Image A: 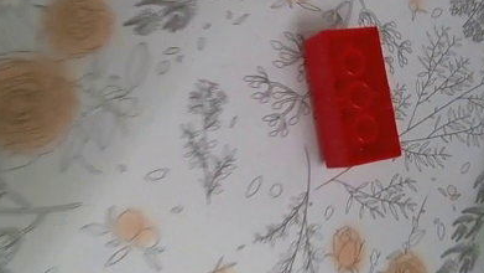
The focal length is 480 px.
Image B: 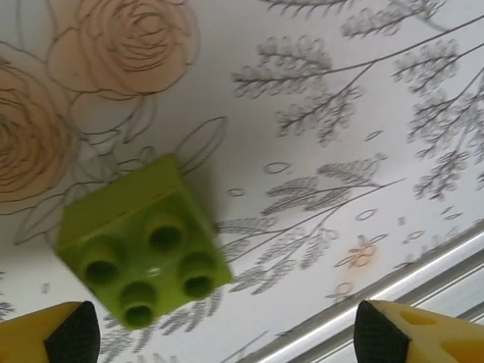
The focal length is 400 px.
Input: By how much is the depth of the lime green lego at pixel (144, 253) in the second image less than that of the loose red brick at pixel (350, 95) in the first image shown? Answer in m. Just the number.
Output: 0.133
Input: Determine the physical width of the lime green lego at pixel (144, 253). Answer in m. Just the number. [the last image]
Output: 0.033
